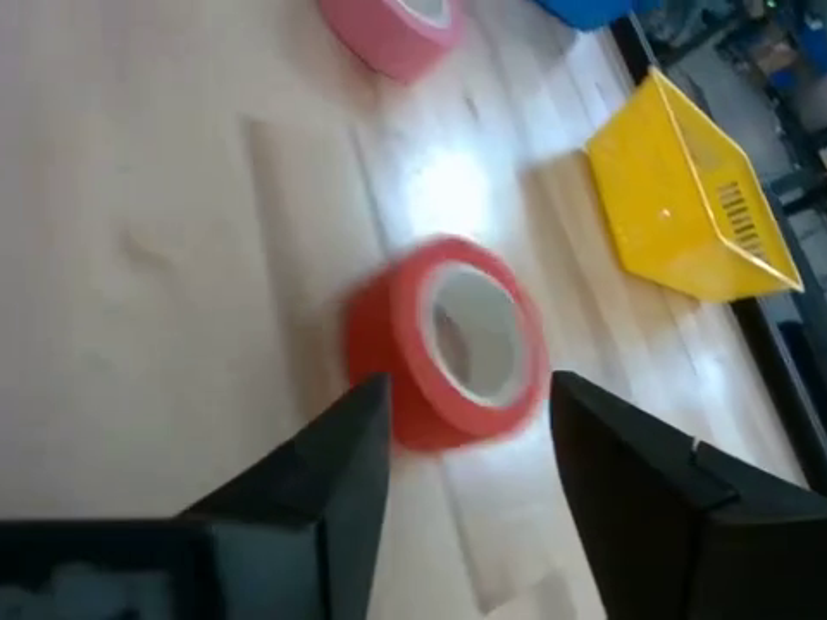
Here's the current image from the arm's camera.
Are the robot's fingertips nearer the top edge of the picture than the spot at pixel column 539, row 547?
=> Yes.
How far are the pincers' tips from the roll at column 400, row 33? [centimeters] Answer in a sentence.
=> The roll at column 400, row 33 sits 16.1 centimeters from the gripper's fingertips.
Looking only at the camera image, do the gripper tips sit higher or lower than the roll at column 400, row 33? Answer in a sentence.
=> The gripper tips are lower in the camera image.
